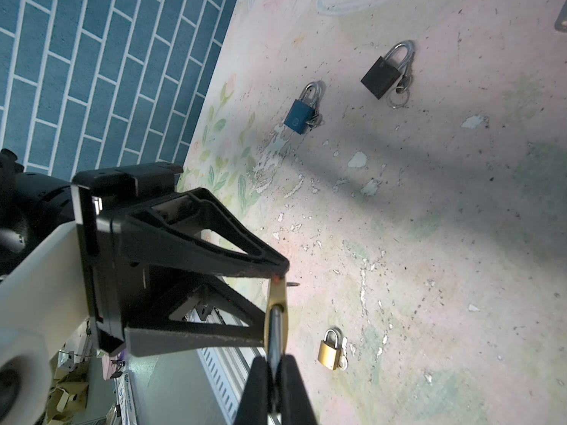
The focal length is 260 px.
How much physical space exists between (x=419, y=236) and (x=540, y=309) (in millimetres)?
84

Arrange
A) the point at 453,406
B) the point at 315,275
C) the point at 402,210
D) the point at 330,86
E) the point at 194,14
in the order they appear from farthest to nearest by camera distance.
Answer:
the point at 194,14, the point at 330,86, the point at 315,275, the point at 402,210, the point at 453,406

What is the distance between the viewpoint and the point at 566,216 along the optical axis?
17.2 cm

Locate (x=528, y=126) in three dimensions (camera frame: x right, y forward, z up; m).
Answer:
(0.173, 0.195, 0.058)

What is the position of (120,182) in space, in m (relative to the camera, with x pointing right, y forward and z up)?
(-0.083, 0.127, 0.014)

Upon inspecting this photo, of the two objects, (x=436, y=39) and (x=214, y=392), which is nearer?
(x=436, y=39)

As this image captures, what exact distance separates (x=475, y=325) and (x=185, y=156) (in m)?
0.707

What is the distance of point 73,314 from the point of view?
122 millimetres

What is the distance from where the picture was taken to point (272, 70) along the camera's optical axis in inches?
17.25

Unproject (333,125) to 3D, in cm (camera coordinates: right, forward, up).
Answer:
(6.0, 32.2, 9.8)

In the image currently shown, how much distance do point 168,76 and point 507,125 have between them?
2.167ft

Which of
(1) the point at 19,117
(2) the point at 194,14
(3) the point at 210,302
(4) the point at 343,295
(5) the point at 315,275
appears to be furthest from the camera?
(2) the point at 194,14

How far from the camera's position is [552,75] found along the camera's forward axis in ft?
0.627

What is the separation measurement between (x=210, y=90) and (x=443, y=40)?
50.0 centimetres

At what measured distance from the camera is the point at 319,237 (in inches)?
12.04

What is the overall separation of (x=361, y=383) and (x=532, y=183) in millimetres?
203

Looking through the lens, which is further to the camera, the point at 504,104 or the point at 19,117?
the point at 19,117

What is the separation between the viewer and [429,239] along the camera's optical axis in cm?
22.4

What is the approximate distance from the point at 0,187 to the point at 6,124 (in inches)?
21.54

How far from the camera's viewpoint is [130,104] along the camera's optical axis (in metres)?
0.596

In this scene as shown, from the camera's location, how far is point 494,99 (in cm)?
21.2

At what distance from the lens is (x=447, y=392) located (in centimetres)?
19.6

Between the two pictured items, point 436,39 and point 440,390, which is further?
point 436,39
